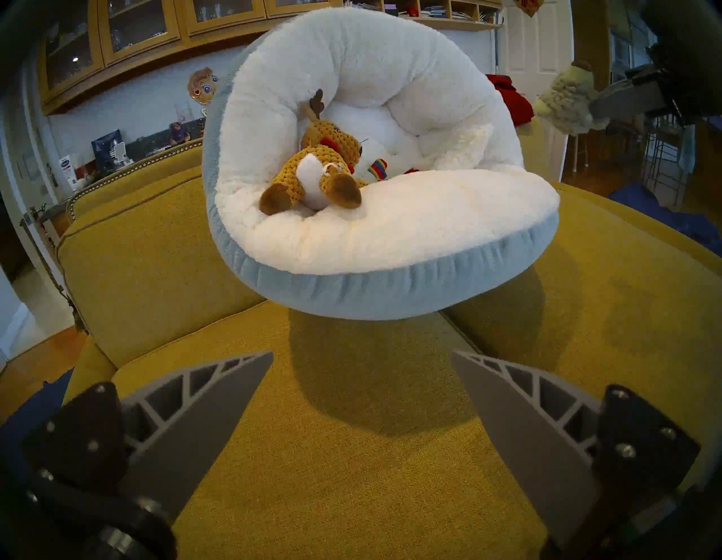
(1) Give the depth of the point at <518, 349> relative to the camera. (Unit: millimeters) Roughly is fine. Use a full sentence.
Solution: Measured from the camera, the point at <518, 349> is 343 mm away.
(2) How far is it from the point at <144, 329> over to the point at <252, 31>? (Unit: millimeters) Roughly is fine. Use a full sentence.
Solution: A straight line from the point at <144, 329> to the point at <252, 31> would be 1560 mm long.
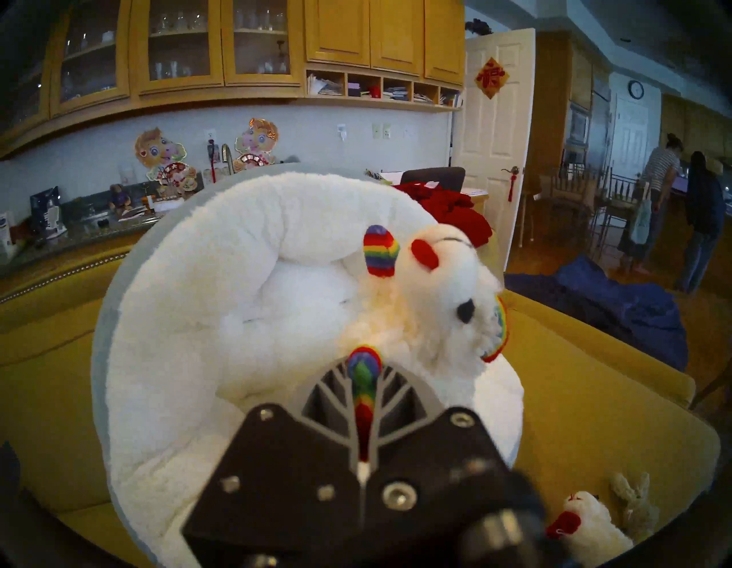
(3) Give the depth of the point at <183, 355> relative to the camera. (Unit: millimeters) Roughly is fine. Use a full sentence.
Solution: Measured from the camera, the point at <183, 355> is 204 mm away.
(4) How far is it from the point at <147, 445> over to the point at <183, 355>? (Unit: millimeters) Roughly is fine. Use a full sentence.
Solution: A straight line from the point at <147, 445> to the point at <183, 355> would be 72 mm long.
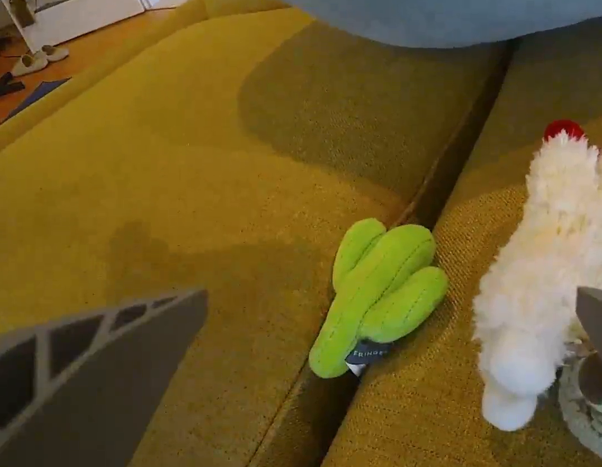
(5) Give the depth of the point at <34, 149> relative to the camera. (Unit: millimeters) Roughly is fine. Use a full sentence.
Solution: Measured from the camera, the point at <34, 149> is 622 mm away.
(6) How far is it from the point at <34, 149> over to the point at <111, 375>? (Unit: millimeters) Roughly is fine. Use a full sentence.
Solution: A straight line from the point at <34, 149> to the point at <111, 375> would be 609 mm long.
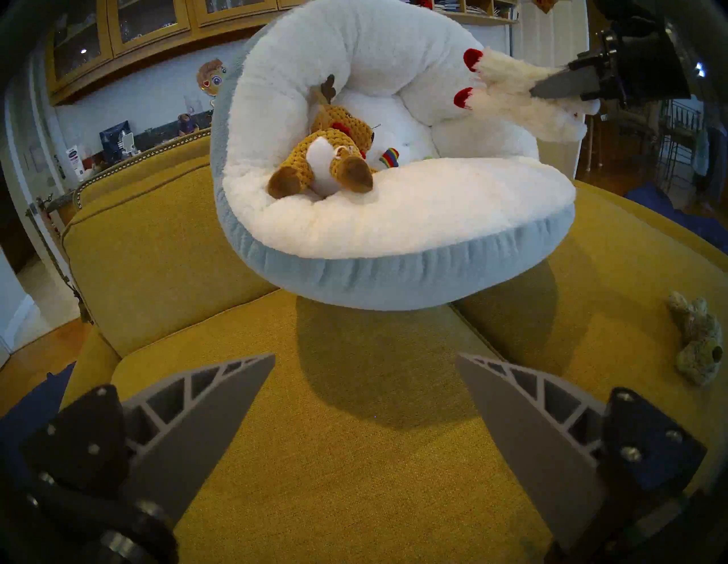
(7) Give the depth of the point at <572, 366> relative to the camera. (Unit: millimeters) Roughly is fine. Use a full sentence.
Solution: Measured from the camera, the point at <572, 366> is 295 mm away.
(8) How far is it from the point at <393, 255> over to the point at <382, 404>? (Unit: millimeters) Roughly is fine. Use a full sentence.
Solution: A straight line from the point at <393, 255> to the point at <382, 404> would be 163 mm long.
